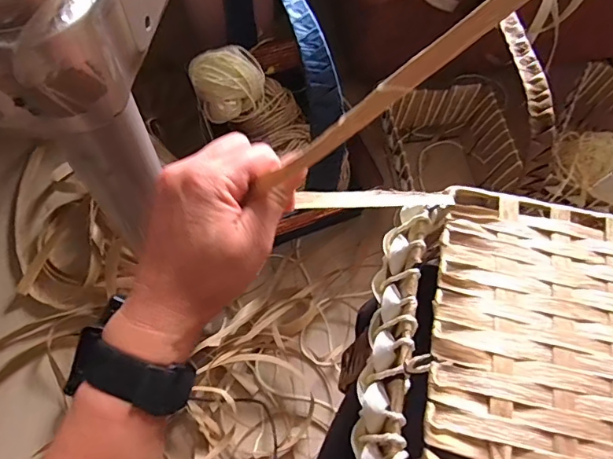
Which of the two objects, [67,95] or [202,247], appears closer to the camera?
[202,247]

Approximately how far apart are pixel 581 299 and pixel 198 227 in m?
0.247

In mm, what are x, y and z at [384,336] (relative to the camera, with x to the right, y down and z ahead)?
(60, 83, 378)

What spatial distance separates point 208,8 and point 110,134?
2.734ft

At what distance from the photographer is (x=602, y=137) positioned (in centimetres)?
103.6

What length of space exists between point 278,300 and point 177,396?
65.9cm

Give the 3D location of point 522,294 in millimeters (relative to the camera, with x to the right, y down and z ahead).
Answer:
(140, 42, 316)

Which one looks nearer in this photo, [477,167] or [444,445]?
[444,445]

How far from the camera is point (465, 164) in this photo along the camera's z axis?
114.8 cm

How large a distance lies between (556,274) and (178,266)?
0.243 m

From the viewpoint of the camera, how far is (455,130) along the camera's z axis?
1.134 metres

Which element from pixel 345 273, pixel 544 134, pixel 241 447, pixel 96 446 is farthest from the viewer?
pixel 345 273

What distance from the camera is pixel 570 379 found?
11.61 inches

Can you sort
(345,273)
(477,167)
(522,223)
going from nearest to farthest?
(522,223), (345,273), (477,167)

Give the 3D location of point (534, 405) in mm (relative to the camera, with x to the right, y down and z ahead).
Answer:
(135, 104, 288)

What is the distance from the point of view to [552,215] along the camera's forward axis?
0.343 m

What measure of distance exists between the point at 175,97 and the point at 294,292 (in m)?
0.634

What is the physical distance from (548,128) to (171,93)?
0.897 meters

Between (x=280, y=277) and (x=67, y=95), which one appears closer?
(x=67, y=95)

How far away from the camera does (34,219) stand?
984 millimetres

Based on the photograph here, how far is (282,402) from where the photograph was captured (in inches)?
34.49

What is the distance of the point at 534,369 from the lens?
297mm

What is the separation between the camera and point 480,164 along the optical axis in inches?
44.38
